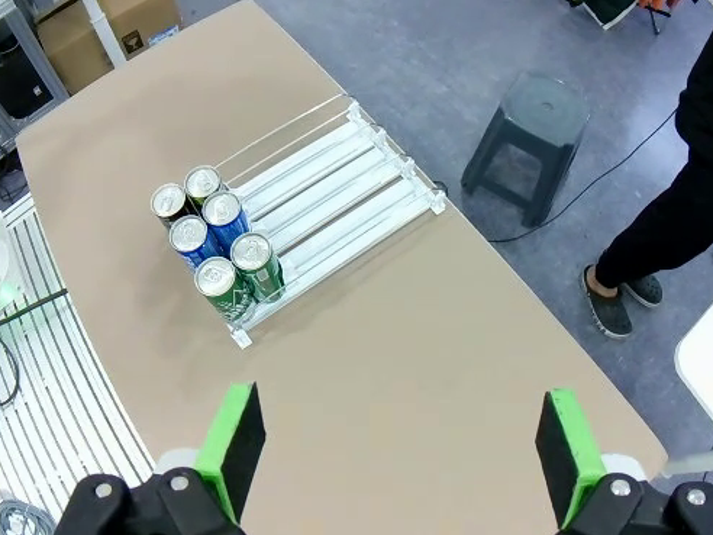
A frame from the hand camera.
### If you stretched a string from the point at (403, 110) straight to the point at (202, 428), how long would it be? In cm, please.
Roughly 159.9 centimetres

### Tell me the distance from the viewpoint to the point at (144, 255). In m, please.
Roughly 0.798 metres

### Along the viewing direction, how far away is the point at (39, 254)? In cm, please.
Roughly 94.9 centimetres

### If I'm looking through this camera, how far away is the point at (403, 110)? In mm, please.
Roughly 1991 millimetres

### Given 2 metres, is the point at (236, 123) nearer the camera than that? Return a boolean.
True

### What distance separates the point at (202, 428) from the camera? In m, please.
Roughly 0.693 metres

